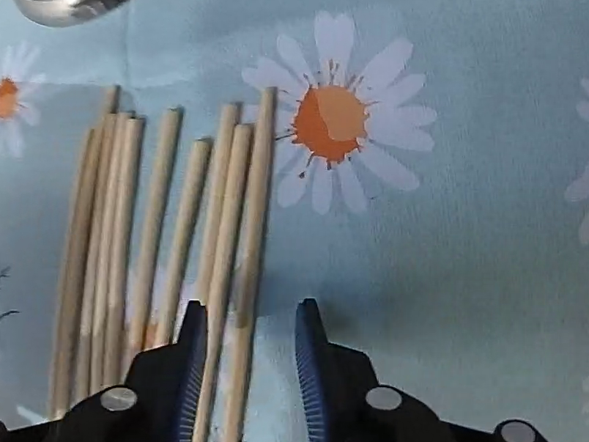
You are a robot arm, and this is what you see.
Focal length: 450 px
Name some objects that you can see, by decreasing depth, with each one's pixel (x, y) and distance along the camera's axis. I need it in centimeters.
wooden chopstick: [75, 243]; 16.5 cm
wooden chopstick: [130, 158]; 15.5 cm
wooden chopstick: [162, 172]; 15.1 cm

